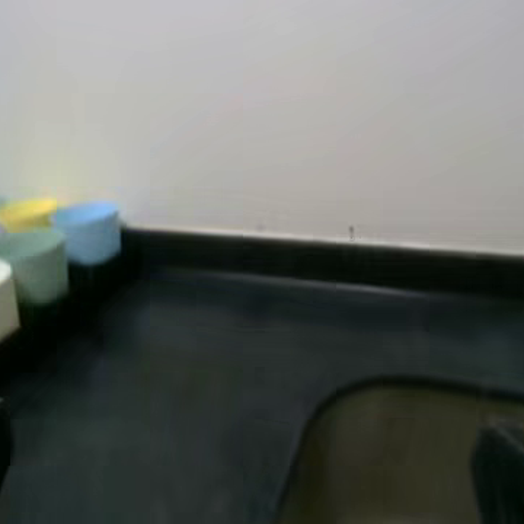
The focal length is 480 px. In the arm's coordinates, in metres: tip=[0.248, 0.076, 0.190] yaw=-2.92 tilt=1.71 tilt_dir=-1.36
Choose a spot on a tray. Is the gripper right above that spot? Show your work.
Tray: pixel (47, 338)
Where the gripper would land: below the image
Offset right in the image ≈ -0.224 m
Offset up in the image ≈ 0.282 m
Image right, in the arm's axes = (cos(yaw), sin(yaw)) = (cos(-2.92), sin(-2.92)) = (-0.976, -0.220)
Image up, in the arm's axes = (-sin(yaw), cos(yaw)) = (0.220, -0.976)
Move = offset right · image right + offset up · image up = -0.224 · (-0.976, -0.220) + 0.282 · (0.220, -0.976) = (0.281, -0.226) m
Target = tip + move = (0.248, 0.076) + (0.281, -0.226) = (0.529, -0.150) m
Distance to move = √(0.281² + (-0.226)²) = 0.361 m
Lined up (within 0.02 m)? 0.361 ≥ 0.02, so no
